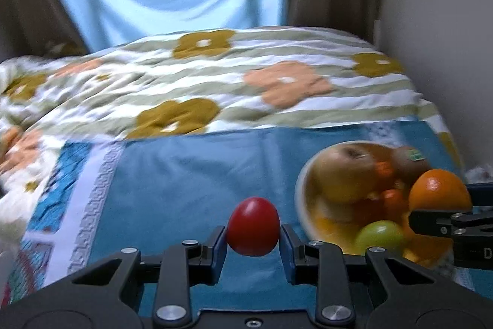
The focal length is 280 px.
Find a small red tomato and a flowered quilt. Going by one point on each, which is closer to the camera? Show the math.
Small red tomato: at (253, 226), depth ≈ 14.3 cm
Flowered quilt: at (263, 77), depth ≈ 93.3 cm
Depths: 14.3 < 93.3
Closer to the camera: small red tomato
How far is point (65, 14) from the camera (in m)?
1.200
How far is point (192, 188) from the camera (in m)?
0.372
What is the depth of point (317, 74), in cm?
95.1
